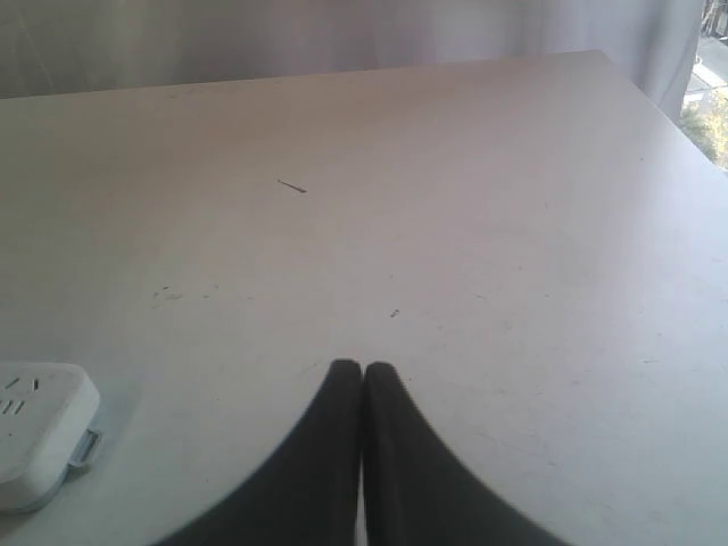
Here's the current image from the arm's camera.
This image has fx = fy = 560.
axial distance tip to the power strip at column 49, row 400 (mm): 120
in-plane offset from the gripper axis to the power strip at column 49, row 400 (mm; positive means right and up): [-142, -86]
